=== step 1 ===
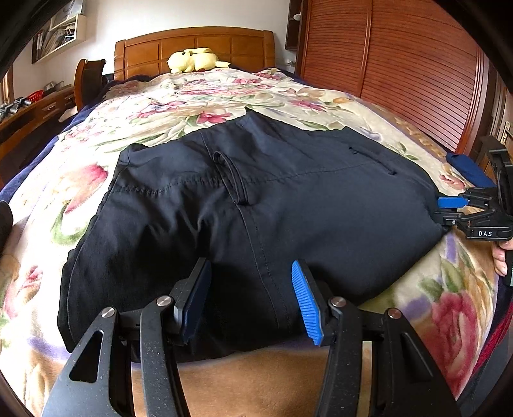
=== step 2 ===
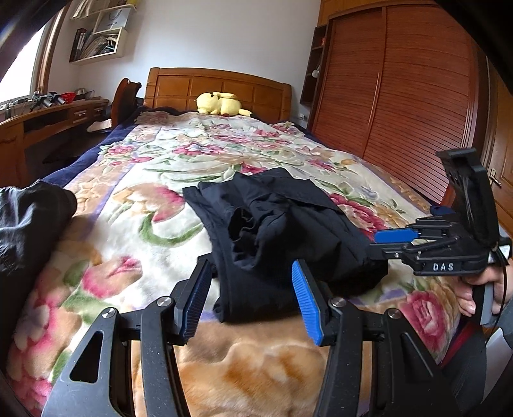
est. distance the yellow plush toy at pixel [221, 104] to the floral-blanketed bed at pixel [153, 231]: 141.7 centimeters.
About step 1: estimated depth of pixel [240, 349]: 9.5 centimeters.
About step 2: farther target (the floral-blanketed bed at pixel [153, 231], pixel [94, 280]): The floral-blanketed bed at pixel [153, 231].
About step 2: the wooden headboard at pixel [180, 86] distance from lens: 136.5 centimeters.
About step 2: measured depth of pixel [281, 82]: 165.7 centimeters.
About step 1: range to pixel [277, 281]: 11.6 centimeters.
